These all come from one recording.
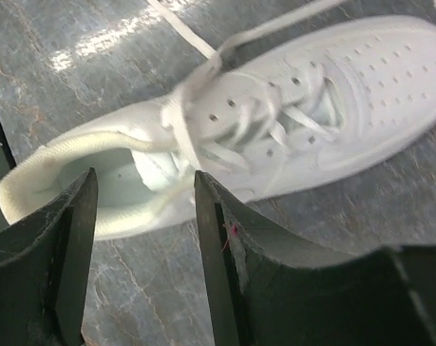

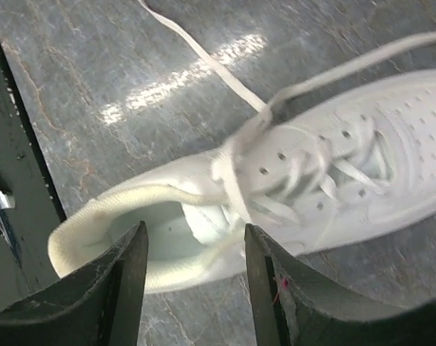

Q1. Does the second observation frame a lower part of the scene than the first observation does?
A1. No.

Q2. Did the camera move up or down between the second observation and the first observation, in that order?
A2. Down.

